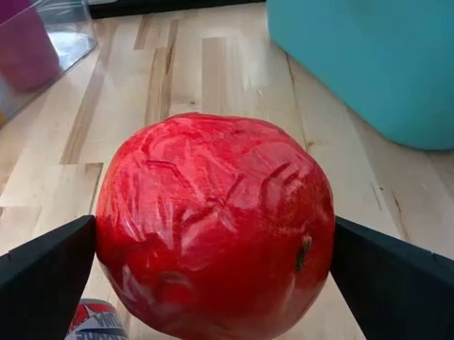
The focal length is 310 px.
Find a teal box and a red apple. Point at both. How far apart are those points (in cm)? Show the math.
Teal box: at (391, 51), depth ≈ 20.5 cm
Red apple: at (216, 217), depth ≈ 7.7 cm
Difference across the image ≈ 16.3 cm
Depth difference = 20.5 − 7.7 = 12.8 cm
Straight-line distance = √(difference across the image² + depth difference²) = √(16.3² + 12.8²) = 20.7 cm
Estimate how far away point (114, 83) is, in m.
0.35
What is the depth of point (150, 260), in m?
0.08
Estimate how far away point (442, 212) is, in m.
0.21
